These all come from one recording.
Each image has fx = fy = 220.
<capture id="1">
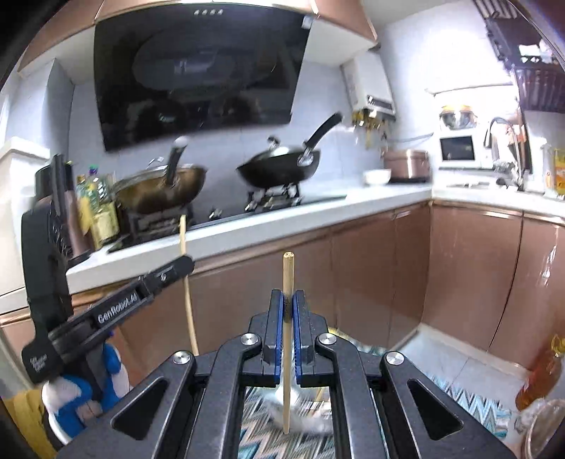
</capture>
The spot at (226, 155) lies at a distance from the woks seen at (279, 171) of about 0.40 m.
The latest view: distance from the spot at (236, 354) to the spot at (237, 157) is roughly 1.02 m
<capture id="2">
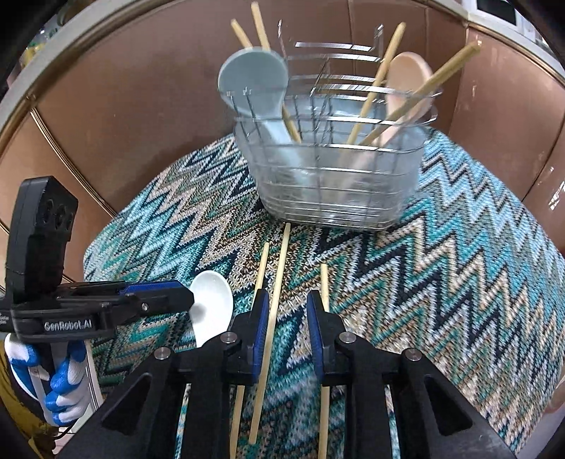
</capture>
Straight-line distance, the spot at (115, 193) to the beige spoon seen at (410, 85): 0.44 m.
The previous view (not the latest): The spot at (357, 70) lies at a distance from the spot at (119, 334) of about 1.67 m.
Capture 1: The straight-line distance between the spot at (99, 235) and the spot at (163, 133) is 0.51 m.
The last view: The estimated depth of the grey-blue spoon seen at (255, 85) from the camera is 0.12 m.
